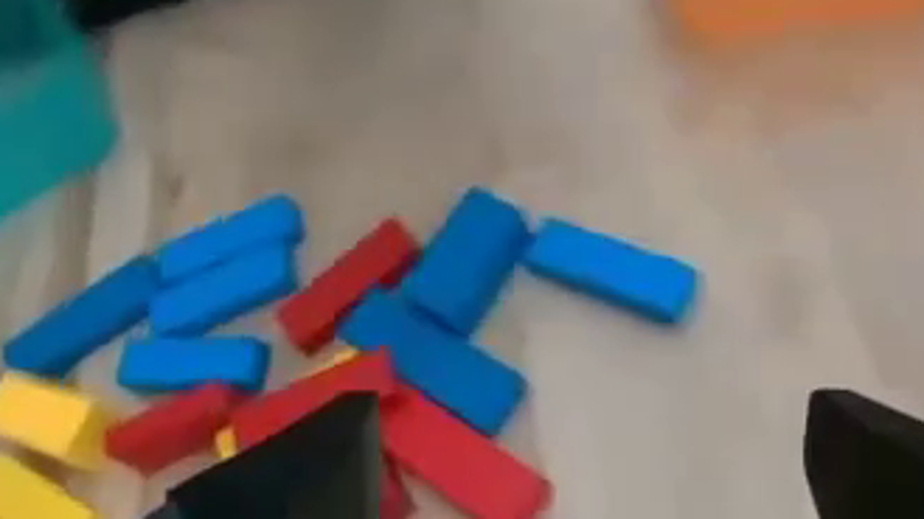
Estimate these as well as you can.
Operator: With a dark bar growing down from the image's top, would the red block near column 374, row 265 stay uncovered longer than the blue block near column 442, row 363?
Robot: no
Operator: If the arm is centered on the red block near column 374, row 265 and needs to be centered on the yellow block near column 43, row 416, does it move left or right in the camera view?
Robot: left
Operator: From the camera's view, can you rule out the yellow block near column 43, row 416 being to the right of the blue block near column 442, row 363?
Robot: yes
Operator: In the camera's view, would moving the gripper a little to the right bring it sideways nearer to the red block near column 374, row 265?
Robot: no
